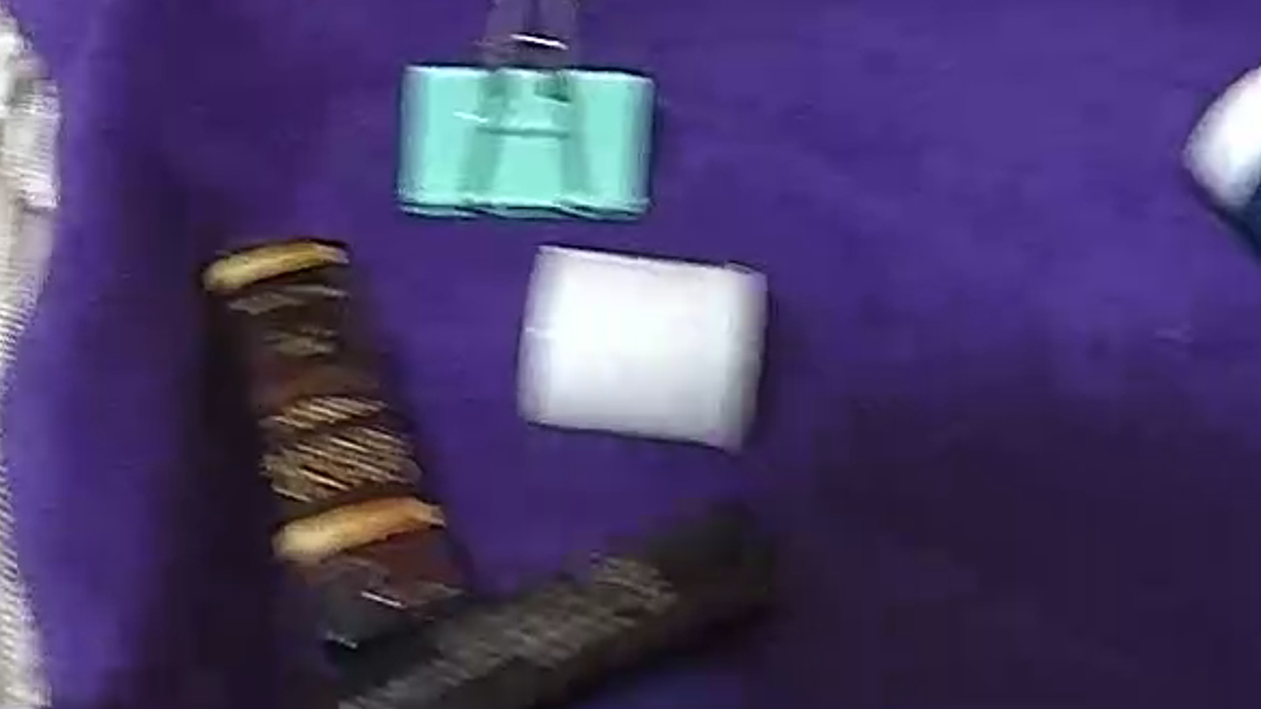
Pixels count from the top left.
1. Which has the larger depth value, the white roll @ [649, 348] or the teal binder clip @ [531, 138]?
The teal binder clip
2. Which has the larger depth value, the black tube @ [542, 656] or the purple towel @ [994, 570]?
The purple towel
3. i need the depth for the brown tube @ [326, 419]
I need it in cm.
19.8 centimetres
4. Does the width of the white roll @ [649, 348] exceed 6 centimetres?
No
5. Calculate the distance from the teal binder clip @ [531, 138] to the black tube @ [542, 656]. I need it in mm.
103 millimetres
